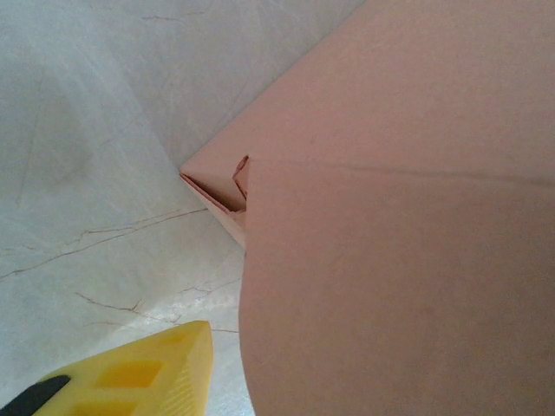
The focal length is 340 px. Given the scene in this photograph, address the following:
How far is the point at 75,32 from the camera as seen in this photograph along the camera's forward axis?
0.078 m

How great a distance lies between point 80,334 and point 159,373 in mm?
43

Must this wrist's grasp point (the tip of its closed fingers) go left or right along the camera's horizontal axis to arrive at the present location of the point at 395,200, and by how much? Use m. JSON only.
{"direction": "right", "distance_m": 0.017}

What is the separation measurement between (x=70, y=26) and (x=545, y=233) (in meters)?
0.097

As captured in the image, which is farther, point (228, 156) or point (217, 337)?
point (217, 337)

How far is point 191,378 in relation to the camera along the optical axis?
0.065m

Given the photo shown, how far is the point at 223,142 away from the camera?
0.306 ft

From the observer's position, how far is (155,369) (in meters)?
0.071

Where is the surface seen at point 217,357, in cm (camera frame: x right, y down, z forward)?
(-2.0, 5.3, 12.1)

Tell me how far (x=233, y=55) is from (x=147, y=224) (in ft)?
0.180

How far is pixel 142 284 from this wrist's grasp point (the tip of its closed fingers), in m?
0.042

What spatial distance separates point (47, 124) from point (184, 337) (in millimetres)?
59

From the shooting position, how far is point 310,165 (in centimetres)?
6.0

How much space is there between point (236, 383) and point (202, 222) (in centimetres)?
6.6

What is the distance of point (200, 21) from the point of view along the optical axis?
9.2 cm

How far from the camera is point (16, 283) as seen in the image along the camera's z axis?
0.269ft

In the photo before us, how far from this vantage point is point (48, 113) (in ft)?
0.257

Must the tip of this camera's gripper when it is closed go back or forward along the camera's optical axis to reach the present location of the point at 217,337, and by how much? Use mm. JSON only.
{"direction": "forward", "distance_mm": 26}

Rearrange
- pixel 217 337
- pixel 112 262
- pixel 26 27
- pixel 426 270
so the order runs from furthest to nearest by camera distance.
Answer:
1. pixel 217 337
2. pixel 112 262
3. pixel 26 27
4. pixel 426 270

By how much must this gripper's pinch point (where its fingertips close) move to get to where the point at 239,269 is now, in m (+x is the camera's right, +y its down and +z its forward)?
(-0.012, -0.015, 0.024)

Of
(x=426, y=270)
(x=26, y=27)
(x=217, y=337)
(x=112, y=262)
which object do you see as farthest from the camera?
(x=217, y=337)

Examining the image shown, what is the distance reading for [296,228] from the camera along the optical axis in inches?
2.30

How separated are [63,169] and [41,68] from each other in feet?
0.075

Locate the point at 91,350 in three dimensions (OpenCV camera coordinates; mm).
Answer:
(-51, 40, 95)

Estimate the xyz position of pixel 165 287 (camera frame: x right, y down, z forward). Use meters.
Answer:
(-0.033, 0.024, 0.104)

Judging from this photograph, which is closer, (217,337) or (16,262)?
(16,262)

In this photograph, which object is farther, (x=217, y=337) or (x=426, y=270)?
(x=217, y=337)
